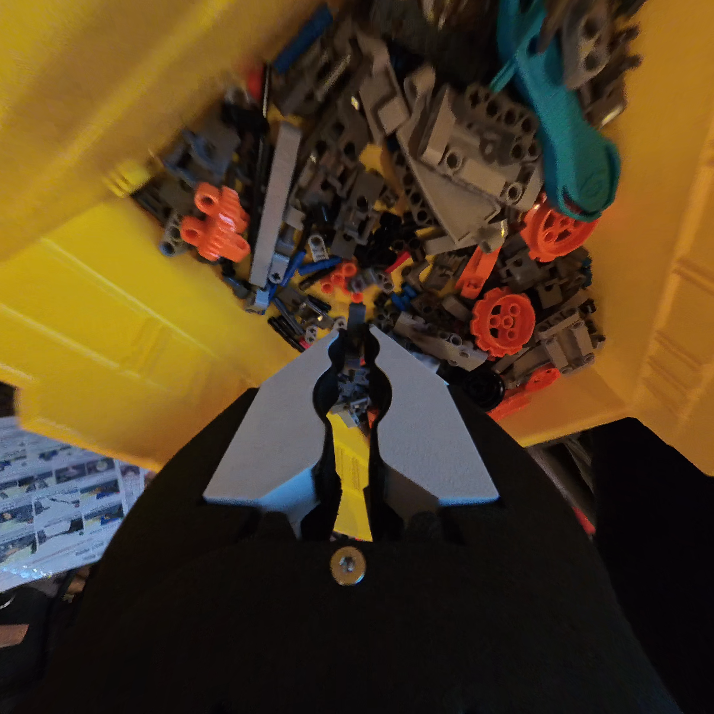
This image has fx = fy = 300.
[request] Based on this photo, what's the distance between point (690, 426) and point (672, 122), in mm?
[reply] About 162 millimeters
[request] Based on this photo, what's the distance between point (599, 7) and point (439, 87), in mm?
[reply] About 45 millimeters
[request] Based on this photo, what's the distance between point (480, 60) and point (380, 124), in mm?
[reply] About 36 millimeters
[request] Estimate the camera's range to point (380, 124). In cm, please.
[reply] About 11.3 centimeters
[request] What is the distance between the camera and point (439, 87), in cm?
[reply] About 10.7 centimeters
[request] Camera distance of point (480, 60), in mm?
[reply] About 99 millimeters
